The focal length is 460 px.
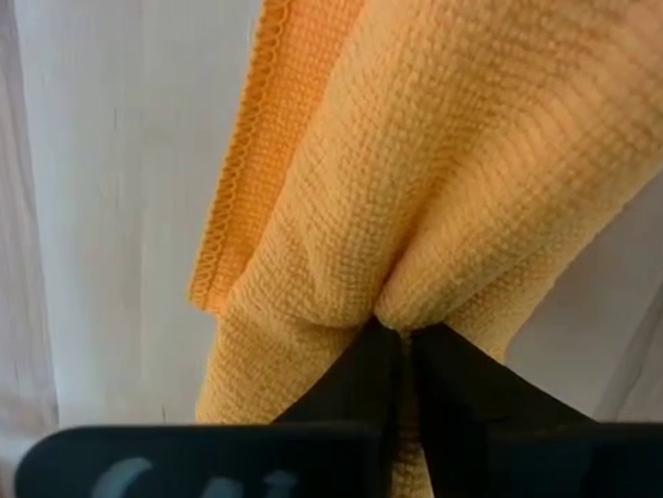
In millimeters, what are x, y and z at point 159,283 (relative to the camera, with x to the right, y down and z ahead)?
(-54, 11, 148)

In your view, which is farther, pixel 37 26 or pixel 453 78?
pixel 37 26

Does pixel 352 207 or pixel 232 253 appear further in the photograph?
pixel 232 253

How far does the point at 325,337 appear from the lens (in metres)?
0.11

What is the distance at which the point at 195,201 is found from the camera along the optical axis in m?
0.13

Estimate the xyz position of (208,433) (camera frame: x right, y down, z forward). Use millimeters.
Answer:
(-9, 14, 36)

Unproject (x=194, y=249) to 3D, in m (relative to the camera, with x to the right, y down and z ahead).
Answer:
(-0.040, 0.000, 0.138)

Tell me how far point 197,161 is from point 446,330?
80 mm

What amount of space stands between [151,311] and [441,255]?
10.4 cm

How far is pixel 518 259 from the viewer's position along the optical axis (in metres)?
0.09

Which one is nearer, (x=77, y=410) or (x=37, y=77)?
(x=37, y=77)

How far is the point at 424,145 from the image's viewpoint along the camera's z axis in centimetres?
8.6

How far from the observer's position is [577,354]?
0.347 feet

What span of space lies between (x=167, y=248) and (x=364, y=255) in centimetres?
7.2

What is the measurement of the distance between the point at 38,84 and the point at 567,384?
0.17m

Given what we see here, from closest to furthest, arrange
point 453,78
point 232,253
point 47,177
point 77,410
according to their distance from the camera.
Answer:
point 453,78, point 232,253, point 47,177, point 77,410

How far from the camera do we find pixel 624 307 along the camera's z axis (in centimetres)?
9.9

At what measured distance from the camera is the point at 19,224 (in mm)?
163

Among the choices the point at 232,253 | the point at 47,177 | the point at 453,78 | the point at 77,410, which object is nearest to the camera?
the point at 453,78

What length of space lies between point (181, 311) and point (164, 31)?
81 mm

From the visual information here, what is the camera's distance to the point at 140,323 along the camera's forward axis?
0.16 m

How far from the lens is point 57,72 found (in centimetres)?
13.5

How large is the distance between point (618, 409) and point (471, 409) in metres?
0.07
